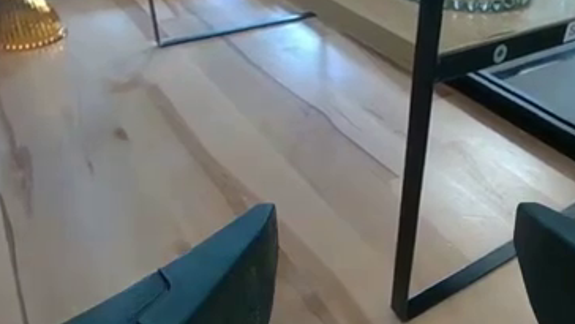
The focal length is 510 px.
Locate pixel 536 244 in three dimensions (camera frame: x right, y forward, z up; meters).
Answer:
(0.047, 0.091, -0.015)

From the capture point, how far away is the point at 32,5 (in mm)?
543

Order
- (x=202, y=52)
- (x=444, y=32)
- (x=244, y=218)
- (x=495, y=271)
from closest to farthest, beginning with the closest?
(x=244, y=218), (x=444, y=32), (x=495, y=271), (x=202, y=52)

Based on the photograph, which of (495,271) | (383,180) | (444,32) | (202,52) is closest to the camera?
(444,32)

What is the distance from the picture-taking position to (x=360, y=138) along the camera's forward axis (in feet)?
1.308

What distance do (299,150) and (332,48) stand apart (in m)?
0.189

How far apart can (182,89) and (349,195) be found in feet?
0.669

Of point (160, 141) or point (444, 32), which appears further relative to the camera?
point (160, 141)

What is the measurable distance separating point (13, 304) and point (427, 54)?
24.6 centimetres

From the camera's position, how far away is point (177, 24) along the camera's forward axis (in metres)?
0.594

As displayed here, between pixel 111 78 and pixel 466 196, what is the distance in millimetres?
335

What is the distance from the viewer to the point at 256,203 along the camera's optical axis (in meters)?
0.343

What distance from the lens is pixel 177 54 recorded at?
0.531 meters

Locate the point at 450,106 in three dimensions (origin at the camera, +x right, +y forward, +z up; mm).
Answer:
(142, 431, 48)

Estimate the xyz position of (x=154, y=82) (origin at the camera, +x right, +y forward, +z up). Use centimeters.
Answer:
(-11.8, 48.1, 7.1)

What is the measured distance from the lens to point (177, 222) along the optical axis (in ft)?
1.088

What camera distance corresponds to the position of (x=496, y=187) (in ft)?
1.123

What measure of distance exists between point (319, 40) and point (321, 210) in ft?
0.896

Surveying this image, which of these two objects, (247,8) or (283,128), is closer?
(283,128)

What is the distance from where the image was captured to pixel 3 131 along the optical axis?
1.389 ft

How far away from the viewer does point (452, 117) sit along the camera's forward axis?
41.7cm

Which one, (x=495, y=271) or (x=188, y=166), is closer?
(x=495, y=271)
